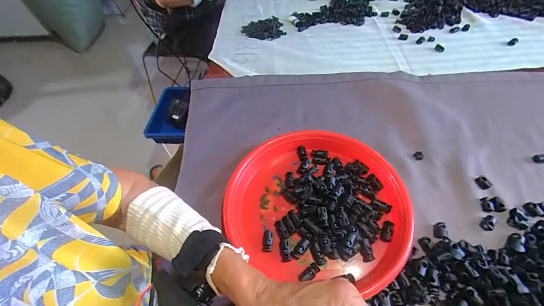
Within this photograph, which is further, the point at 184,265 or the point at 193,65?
the point at 193,65

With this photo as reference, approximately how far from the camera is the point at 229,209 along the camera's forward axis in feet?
1.254

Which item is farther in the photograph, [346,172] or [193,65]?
[193,65]

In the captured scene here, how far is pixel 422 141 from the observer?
44.0 centimetres

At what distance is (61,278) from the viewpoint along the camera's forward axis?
21.0 centimetres

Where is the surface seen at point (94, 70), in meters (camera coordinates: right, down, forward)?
(-1.121, -0.524, 1.641)

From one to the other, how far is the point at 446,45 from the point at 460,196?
0.407 m

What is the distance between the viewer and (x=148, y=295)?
0.325 metres

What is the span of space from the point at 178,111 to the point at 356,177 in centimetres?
72.1

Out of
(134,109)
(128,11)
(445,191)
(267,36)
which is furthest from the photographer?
(128,11)

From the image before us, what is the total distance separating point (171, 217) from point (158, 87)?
1072mm

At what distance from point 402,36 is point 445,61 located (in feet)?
0.406

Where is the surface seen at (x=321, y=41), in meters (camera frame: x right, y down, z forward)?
(0.124, -0.281, 0.654)

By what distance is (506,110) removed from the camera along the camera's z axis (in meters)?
0.464

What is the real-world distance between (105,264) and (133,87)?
157.9 cm

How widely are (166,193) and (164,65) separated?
2.850 feet

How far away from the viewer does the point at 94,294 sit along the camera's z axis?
24.1 centimetres

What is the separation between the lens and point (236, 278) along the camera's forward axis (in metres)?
0.221

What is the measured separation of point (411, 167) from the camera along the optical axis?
0.428 m

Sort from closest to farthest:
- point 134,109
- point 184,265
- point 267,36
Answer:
point 184,265
point 267,36
point 134,109

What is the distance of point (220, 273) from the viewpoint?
9.11 inches

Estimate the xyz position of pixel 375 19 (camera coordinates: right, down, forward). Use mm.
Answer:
(278, -359, 699)
